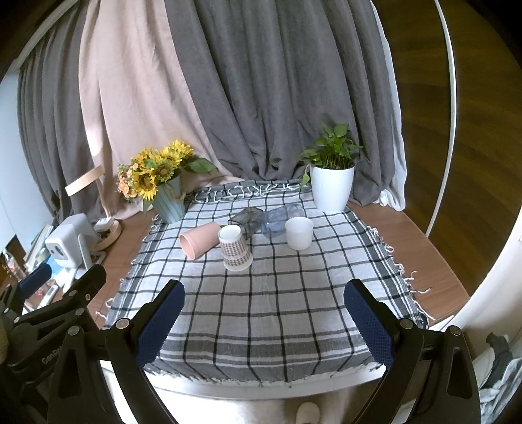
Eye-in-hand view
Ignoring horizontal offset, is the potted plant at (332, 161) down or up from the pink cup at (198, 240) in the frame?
up
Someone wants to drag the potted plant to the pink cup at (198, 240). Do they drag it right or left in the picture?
left
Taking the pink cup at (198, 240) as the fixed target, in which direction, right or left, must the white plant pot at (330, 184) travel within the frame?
left
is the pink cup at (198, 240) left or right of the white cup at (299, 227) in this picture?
left
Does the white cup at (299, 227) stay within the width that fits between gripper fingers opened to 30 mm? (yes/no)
no
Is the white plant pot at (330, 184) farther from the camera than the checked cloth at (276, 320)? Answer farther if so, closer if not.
farther
